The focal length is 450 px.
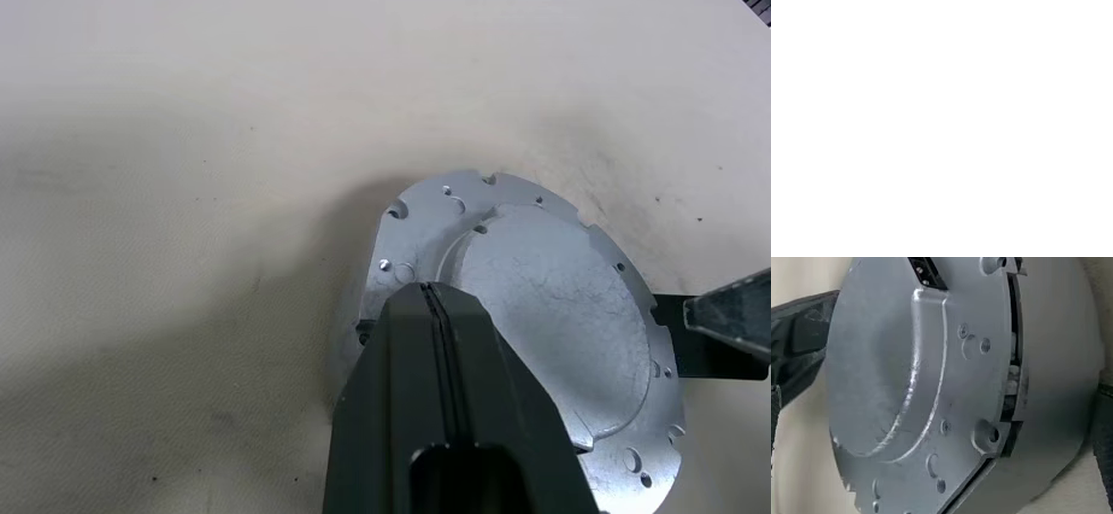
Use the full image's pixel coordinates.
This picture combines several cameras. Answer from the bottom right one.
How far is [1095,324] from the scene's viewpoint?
0.097 m

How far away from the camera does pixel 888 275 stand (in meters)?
0.107

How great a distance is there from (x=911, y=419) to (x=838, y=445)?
35mm

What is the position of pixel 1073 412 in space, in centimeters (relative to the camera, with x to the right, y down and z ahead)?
(2.6, 0.5, 9.3)

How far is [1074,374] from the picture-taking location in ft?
0.297

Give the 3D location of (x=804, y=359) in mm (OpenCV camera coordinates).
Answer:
(-48, -9, 151)

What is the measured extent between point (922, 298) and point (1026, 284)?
2.3cm

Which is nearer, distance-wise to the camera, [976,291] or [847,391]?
[976,291]

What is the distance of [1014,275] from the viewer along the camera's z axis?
0.082 metres

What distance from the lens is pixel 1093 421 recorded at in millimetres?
95

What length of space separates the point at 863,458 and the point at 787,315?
0.058 meters

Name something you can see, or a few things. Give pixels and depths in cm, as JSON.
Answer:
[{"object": "lid", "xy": [911, 361], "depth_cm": 9.8}]

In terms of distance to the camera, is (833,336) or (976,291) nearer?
(976,291)

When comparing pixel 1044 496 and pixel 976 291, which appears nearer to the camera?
pixel 976 291

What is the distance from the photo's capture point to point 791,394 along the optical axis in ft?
0.521

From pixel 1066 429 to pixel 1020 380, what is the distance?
0.057 feet

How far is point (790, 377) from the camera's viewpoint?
0.153 m

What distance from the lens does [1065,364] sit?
89 millimetres
